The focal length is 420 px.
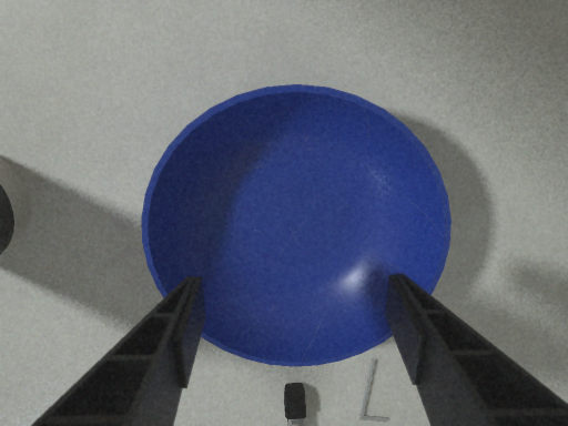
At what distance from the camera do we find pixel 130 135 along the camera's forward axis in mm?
221

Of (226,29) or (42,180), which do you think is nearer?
(226,29)

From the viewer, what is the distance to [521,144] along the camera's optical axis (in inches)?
8.59

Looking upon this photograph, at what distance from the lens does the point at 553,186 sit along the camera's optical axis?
0.226 meters

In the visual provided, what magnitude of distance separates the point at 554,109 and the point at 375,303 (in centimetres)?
13.4

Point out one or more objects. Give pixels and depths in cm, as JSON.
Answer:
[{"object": "bowl", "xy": [295, 221], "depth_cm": 23.2}, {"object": "hex key", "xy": [365, 398], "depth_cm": 27.9}, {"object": "plug", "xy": [295, 404], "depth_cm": 27.0}]

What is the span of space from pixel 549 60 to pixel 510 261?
10.9 cm

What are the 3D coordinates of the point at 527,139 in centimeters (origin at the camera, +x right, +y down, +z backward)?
(12.6, -3.8, -21.7)

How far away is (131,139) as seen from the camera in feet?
0.726

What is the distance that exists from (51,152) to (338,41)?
6.32 inches

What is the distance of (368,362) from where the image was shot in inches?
10.70

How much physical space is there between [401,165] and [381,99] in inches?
1.46

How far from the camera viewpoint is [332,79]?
0.208m

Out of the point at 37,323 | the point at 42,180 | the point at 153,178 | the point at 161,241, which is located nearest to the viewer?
the point at 153,178

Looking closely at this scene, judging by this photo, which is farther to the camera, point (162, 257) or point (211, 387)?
point (211, 387)

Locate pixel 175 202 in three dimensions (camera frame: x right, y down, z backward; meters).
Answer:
(-0.054, -0.005, -0.209)

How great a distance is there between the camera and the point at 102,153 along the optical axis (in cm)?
22.4

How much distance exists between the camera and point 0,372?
0.281 metres
